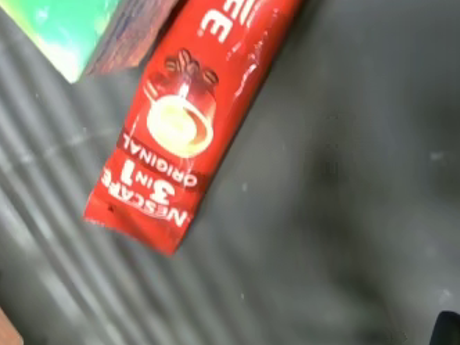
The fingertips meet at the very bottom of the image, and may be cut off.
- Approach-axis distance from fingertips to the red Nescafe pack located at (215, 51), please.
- 4.0 cm ahead.
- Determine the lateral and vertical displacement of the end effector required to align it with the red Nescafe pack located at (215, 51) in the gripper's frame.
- The gripper should go 0.3 cm right and 5.2 cm up.
